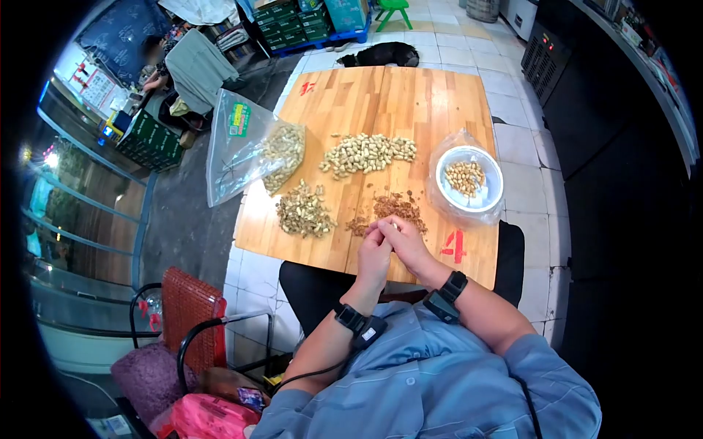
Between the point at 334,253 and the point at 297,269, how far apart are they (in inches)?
5.05

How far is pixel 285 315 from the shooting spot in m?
1.161

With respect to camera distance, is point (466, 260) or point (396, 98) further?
point (396, 98)

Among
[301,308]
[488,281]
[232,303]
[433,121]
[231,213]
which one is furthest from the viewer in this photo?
[231,213]

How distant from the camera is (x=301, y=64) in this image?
182.2cm

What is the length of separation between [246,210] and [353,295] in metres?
0.519

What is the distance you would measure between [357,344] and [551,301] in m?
1.208

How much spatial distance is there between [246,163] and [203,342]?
2.730ft

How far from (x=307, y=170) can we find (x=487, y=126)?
24.22 inches

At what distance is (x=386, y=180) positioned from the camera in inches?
24.55

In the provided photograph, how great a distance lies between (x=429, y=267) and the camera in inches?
15.72

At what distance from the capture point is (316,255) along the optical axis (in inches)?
23.70

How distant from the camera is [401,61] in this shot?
5.037 feet

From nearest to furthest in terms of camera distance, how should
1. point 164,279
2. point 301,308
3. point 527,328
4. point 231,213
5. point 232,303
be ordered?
1. point 527,328
2. point 301,308
3. point 164,279
4. point 232,303
5. point 231,213

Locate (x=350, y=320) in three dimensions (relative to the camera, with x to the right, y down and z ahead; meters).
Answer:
(-0.025, 0.184, 0.375)

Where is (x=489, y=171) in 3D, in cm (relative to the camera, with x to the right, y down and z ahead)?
(33.3, -12.2, 52.3)

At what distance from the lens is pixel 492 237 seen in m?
0.532

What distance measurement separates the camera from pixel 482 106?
664 millimetres

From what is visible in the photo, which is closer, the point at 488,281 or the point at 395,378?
the point at 395,378

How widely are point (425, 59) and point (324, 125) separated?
1548mm

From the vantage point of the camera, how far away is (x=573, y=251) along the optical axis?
81.8 cm

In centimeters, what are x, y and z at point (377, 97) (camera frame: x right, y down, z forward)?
(4.5, -43.1, 72.6)

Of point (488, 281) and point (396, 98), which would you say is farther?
point (396, 98)
